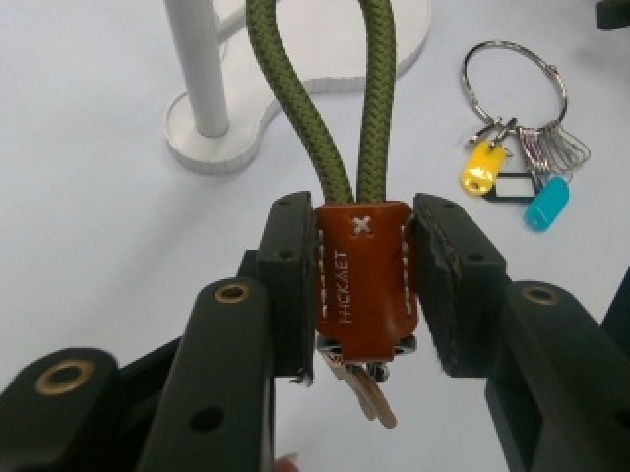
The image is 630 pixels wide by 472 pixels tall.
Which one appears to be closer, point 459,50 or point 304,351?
point 304,351

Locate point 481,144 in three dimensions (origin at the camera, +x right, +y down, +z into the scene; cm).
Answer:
(11.8, -6.5, 29.7)

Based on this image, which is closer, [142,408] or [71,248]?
[142,408]

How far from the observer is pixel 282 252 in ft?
0.26

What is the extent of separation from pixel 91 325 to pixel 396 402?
0.17 metres

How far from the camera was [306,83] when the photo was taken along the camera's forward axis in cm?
28.9

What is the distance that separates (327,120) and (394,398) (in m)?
0.18

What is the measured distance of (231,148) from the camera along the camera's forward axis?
266 mm

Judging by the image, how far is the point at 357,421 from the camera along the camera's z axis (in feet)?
0.77

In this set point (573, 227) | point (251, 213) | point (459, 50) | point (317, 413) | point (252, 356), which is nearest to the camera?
point (252, 356)

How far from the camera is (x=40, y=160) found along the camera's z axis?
0.853 ft

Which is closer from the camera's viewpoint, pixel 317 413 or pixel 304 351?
pixel 304 351

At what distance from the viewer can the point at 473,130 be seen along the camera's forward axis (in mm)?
305

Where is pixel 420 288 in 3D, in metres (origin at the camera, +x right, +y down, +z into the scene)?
(0.024, 0.012, 0.096)

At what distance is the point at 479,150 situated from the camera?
0.966ft

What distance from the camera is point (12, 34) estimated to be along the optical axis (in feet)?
0.93

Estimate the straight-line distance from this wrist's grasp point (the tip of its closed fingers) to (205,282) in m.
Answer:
0.16

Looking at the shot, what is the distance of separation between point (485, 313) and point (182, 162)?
0.23m

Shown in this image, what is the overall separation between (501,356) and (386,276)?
0.03 metres

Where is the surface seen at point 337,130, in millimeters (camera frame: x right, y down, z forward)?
(16, -72, 291)

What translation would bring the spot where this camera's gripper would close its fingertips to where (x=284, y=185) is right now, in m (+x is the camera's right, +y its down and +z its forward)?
(-0.029, -0.027, 0.166)

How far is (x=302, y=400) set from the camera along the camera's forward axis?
235mm

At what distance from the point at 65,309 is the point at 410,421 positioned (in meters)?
0.20

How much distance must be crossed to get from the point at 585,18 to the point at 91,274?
0.43 metres

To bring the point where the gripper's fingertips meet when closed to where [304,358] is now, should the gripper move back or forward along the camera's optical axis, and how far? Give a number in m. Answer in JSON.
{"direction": "back", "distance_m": 0.026}

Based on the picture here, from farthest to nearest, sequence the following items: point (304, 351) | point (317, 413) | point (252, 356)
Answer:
point (317, 413)
point (304, 351)
point (252, 356)

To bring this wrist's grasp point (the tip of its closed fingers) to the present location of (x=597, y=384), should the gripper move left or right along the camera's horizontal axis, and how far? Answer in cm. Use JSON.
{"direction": "right", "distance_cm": 2.7}
